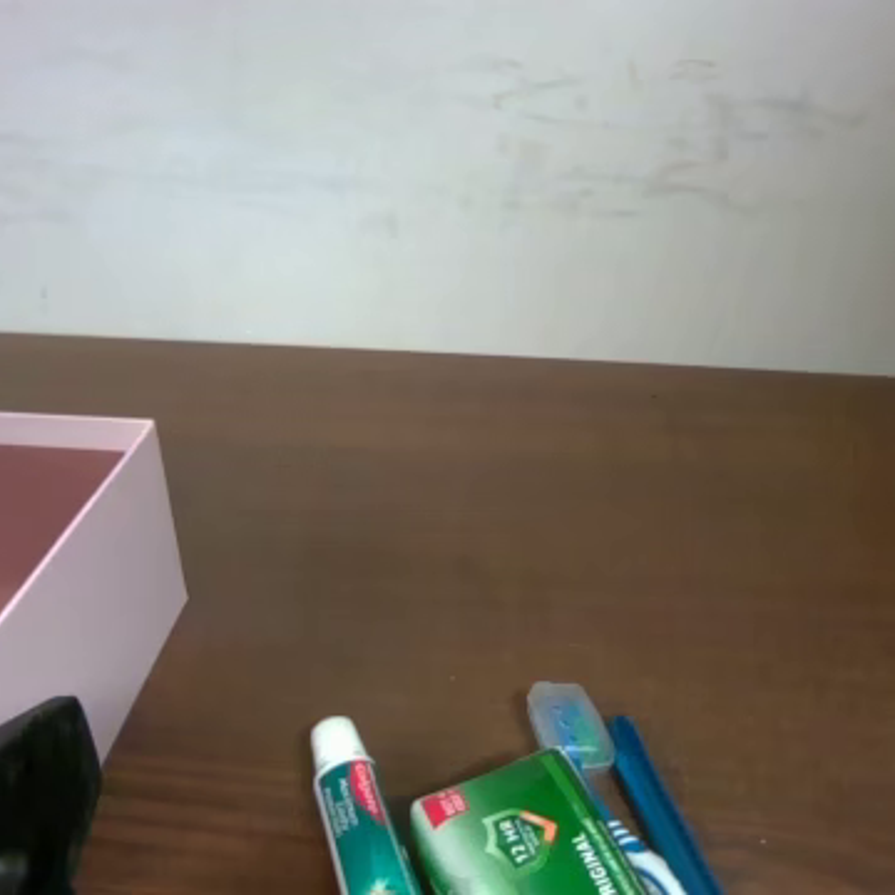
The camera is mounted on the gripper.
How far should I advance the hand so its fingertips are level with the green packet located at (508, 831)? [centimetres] 9.9
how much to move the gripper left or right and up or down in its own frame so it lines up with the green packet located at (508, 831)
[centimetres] right 0.7, then down 13.4
